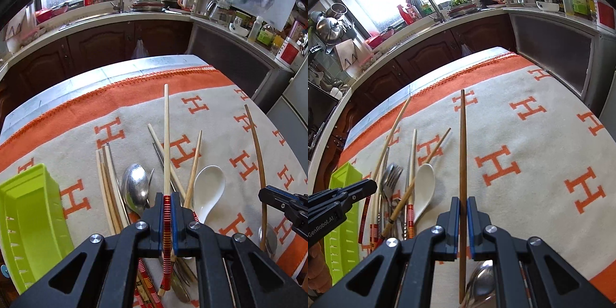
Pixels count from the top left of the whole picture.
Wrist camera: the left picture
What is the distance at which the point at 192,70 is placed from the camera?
34.0 centimetres

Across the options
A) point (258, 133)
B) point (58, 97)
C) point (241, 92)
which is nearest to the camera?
point (258, 133)

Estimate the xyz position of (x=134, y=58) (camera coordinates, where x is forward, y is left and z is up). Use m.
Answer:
(0.729, 0.127, 0.567)

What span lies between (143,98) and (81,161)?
0.530 ft

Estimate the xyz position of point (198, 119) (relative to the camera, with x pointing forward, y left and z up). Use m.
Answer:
(0.252, -0.080, 0.064)

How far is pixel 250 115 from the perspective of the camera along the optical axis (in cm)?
26.6

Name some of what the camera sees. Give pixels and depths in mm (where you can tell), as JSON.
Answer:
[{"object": "green tray", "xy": [30, 220]}, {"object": "red-banded chopstick", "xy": [166, 142]}, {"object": "cloth", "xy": [141, 114], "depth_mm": 246}]

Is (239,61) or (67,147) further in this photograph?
(239,61)

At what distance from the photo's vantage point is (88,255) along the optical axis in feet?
0.16

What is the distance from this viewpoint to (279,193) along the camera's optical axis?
0.381 feet

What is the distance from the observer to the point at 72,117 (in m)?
0.24

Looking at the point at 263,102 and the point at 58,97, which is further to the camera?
the point at 263,102

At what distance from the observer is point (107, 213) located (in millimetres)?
165

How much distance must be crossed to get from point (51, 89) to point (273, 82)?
80.0 centimetres

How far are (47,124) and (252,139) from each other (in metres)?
0.41

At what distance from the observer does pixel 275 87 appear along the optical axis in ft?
1.37

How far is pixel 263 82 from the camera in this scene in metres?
0.45

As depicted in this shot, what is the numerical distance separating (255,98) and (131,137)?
637mm
